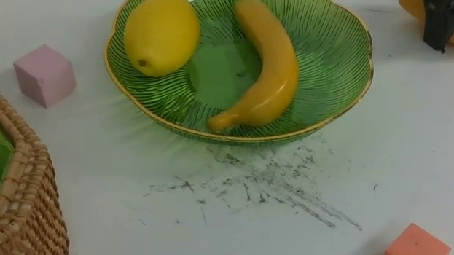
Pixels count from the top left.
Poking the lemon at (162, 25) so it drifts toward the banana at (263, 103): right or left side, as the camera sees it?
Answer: left
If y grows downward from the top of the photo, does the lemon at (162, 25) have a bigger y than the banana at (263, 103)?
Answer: no
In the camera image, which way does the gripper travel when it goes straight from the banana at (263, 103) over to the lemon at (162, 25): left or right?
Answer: left
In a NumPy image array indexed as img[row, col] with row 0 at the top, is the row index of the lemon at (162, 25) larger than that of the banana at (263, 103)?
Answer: no
